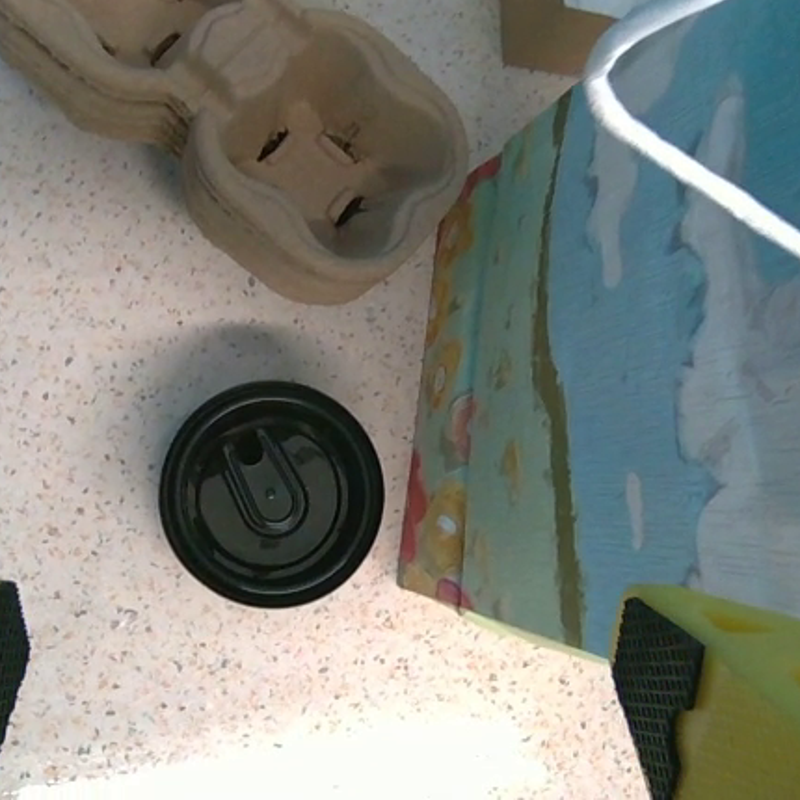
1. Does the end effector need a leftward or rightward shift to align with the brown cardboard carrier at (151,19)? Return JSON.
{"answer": "left"}
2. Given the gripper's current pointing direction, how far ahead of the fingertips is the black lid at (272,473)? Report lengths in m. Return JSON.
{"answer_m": 0.181}
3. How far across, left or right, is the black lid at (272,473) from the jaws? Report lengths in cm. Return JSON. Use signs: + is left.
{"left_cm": 1.8}
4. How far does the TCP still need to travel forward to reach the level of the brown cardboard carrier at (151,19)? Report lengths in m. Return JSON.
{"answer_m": 0.285}
